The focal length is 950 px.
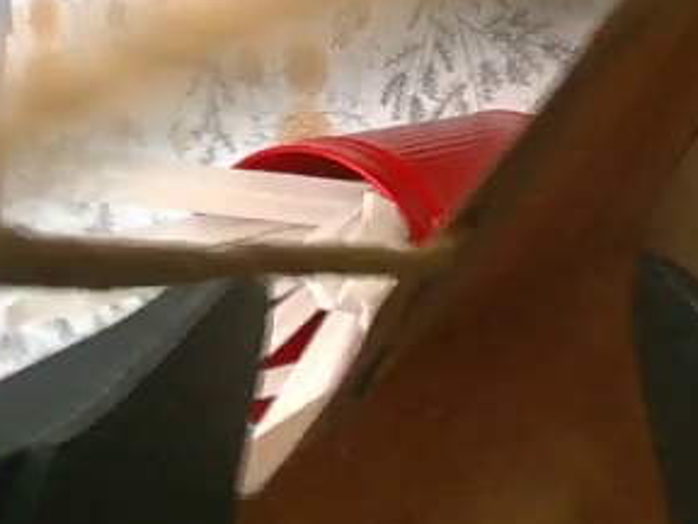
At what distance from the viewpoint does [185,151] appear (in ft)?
1.822

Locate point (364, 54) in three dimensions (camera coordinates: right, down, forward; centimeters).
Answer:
(0.8, -10.4, 47.2)

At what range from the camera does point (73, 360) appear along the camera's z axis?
102 millimetres

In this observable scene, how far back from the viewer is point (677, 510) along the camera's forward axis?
11.1cm

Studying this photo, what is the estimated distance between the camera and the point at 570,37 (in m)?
0.408

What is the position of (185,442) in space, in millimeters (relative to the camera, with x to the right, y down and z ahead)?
(-17, 18, 103)

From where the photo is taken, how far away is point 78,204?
610mm

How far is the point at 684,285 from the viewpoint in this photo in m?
0.121

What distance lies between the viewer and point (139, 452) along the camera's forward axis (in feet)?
0.295

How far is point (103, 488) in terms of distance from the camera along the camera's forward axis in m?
0.081

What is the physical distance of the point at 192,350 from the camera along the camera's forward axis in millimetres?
107
